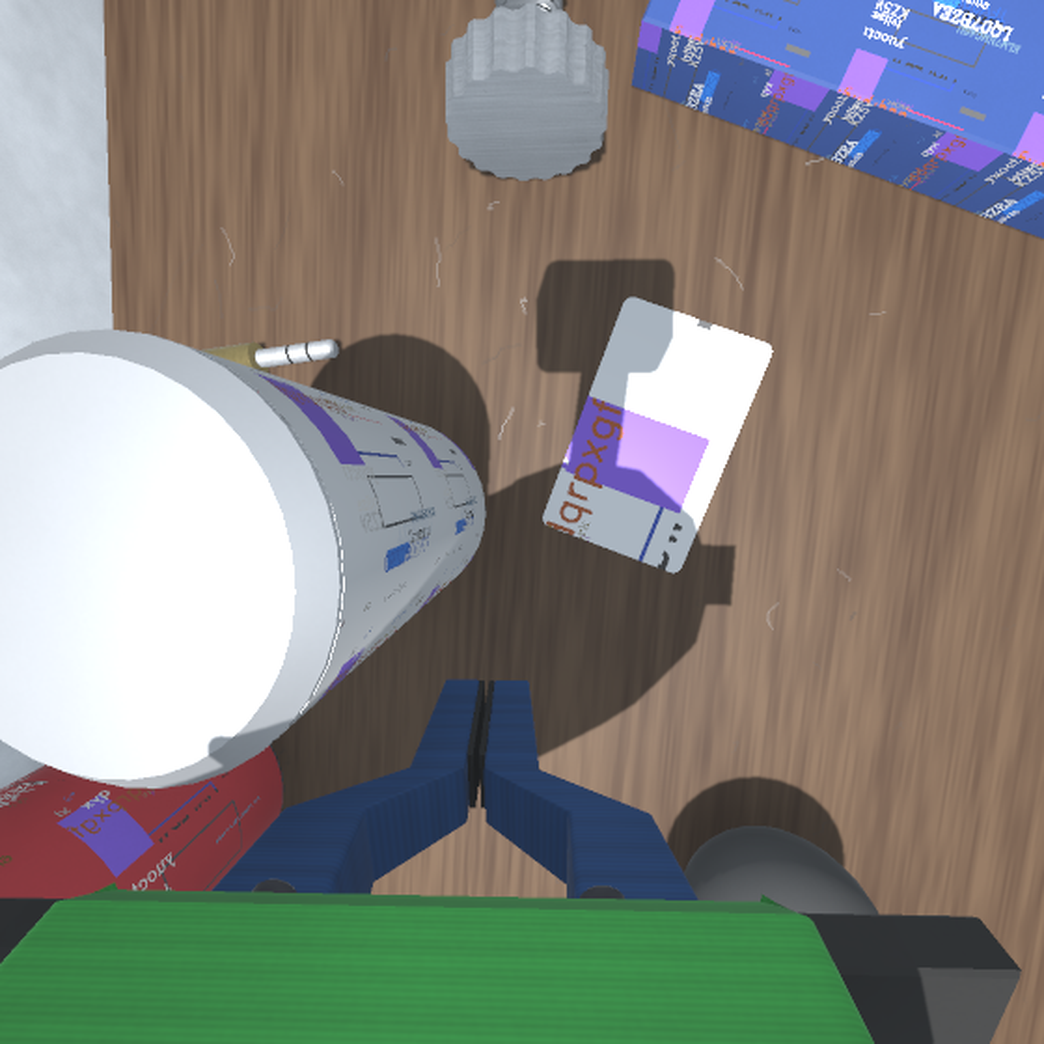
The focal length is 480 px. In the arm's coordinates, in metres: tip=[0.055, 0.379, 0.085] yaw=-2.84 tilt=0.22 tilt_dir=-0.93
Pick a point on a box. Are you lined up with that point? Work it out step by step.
Box: pixel (871, 88)
Where the gripper would land: (523, 605)
Error right in the picture ≈ 0.100 m
Error up in the picture ≈ 0.156 m
Picture right, in the arm's axes = (cos(yaw), sin(yaw)) = (cos(-2.84), sin(-2.84)) = (-0.955, -0.297)
Picture up, in the arm's axes = (-sin(yaw), cos(yaw)) = (0.297, -0.955)
Move = error right × picture right + error up × picture up = 0.100 × (-0.955, -0.297) + 0.156 × (0.297, -0.955) = (-0.049, -0.179) m
Goal = tip + move = (0.055, 0.379) + (-0.049, -0.179) = (0.006, 0.200) m
Distance to move = √((-0.049)² + (-0.179)²) = 0.186 m
Lined up (within 0.02 m)? 0.186 ≥ 0.02, so no
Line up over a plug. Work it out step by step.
Plug: pixel (276, 355)
Where the gripper would land: (523, 605)
Error right in the picture ≈ -0.088 m
Error up in the picture ≈ 0.093 m
Picture right, in the arm's axes = (cos(yaw), sin(yaw)) = (cos(-2.84), sin(-2.84)) = (-0.955, -0.297)
Picture up, in the arm's axes = (-sin(yaw), cos(yaw)) = (0.297, -0.955)
Move = error right × picture right + error up × picture up = -0.088 × (-0.955, -0.297) + 0.093 × (0.297, -0.955) = (0.112, -0.063) m
Goal = tip + move = (0.055, 0.379) + (0.112, -0.063) = (0.167, 0.316) m
Distance to move = √(0.112² + (-0.063)²) = 0.129 m
Lined up to begin with (within 0.02 m)? 0.129 ≥ 0.02, so no
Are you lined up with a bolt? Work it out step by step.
Bolt: pixel (526, 92)
Where the gripper would land: (523, 605)
Error right in the picture ≈ 0.005 m
Error up in the picture ≈ 0.153 m
Picture right, in the arm's axes = (cos(yaw), sin(yaw)) = (cos(-2.84), sin(-2.84)) = (-0.955, -0.297)
Picture up, in the arm's axes = (-sin(yaw), cos(yaw)) = (0.297, -0.955)
Move = error right × picture right + error up × picture up = 0.005 × (-0.955, -0.297) + 0.153 × (0.297, -0.955) = (0.041, -0.148) m
Goal = tip + move = (0.055, 0.379) + (0.041, -0.148) = (0.096, 0.231) m
Distance to move = √(0.041² + (-0.148)²) = 0.154 m
Lined up (within 0.02 m)? 0.154 ≥ 0.02, so no
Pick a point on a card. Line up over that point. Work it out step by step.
Card: pixel (655, 433)
Where the gripper would land: (523, 605)
Error right in the picture ≈ 0.047 m
Error up in the picture ≈ 0.065 m
Picture right, in the arm's axes = (cos(yaw), sin(yaw)) = (cos(-2.84), sin(-2.84)) = (-0.955, -0.297)
Picture up, in the arm's axes = (-sin(yaw), cos(yaw)) = (0.297, -0.955)
Move = error right × picture right + error up × picture up = 0.047 × (-0.955, -0.297) + 0.065 × (0.297, -0.955) = (-0.026, -0.076) m
Goal = tip + move = (0.055, 0.379) + (-0.026, -0.076) = (0.029, 0.303) m
Distance to move = √((-0.026)² + (-0.076)²) = 0.080 m
Lined up to begin with (within 0.02 m)? 0.080 ≥ 0.02, so no
